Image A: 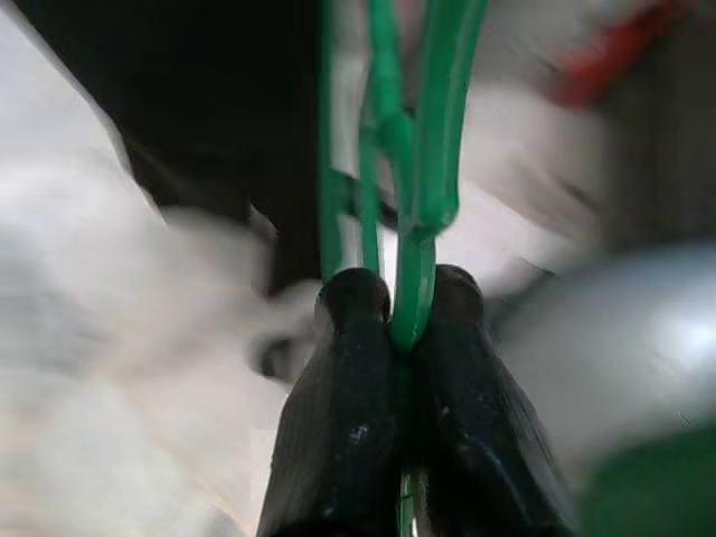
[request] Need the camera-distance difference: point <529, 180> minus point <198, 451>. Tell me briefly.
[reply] 0.177 m more distance.
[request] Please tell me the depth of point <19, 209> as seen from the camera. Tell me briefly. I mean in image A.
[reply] Roughly 0.744 m from the viewpoint.
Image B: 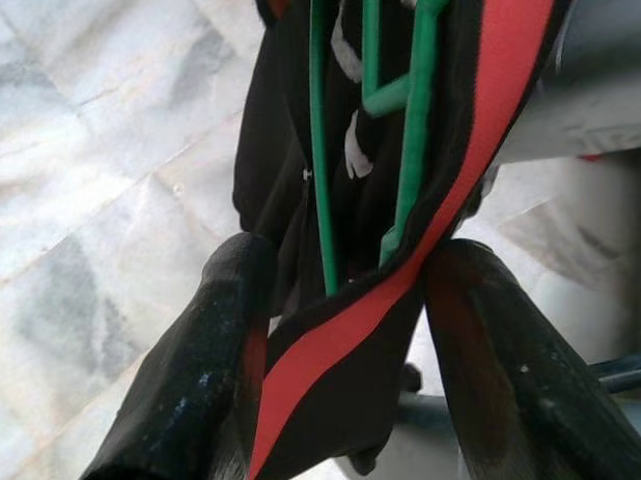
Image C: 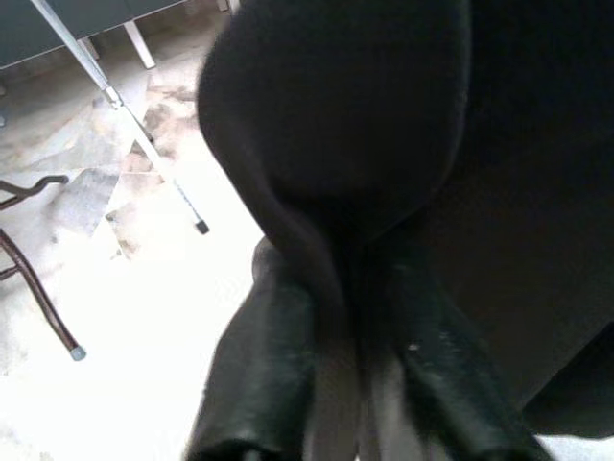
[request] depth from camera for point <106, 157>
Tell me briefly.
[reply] The depth is 1.223 m.
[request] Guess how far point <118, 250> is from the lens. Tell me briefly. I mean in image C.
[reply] Estimated at 0.989 m.
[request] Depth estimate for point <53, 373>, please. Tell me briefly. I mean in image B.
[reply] Roughly 0.674 m.
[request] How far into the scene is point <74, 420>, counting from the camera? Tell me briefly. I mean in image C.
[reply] About 0.763 m.
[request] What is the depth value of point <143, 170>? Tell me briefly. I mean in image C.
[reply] Close to 1.161 m.
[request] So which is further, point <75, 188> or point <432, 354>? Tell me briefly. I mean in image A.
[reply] I think point <75, 188>.
